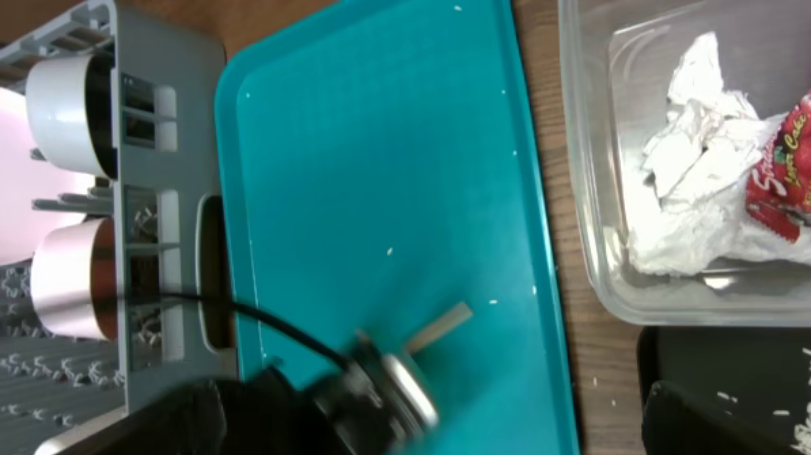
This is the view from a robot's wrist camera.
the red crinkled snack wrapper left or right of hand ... right
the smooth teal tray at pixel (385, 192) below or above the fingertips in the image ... above
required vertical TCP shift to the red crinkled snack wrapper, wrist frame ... up 0.010 m
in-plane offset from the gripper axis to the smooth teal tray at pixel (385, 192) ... left 0.039 m, then down 0.041 m
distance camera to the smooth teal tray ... 0.361 m
